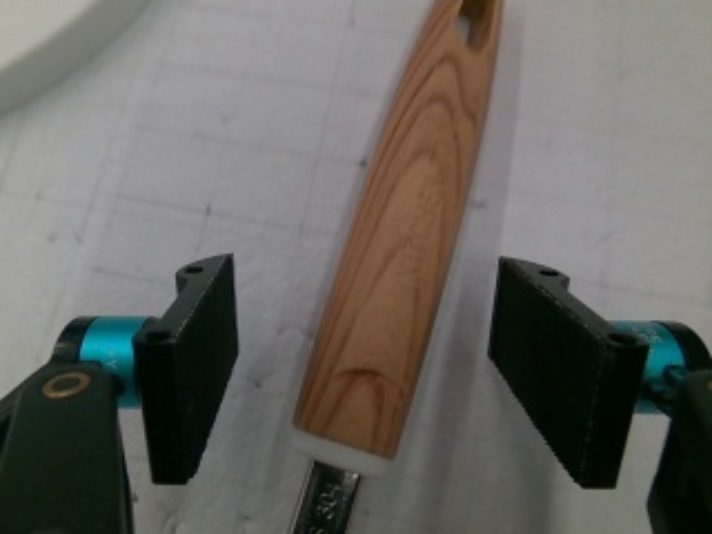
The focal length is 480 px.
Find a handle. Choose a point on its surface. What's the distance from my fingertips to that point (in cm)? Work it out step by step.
Where the fingertips would meet: at (359, 299), depth ≈ 11.4 cm
Handle: at (403, 256), depth ≈ 9.5 cm
Ahead = object depth - fingertip depth = 9.5 - 11.4 = -1.9 cm
Right of the fingertips ≈ 0.7 cm
Down from the fingertips ≈ -0.9 cm
Total distance = sqrt(ahead^2 + right^2 + down^2) = sqrt((-1.9)^2 + 0.7^2 + (-0.9)^2) = 2.2 cm
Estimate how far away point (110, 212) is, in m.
0.12
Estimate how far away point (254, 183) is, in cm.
12.2
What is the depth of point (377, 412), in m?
0.09
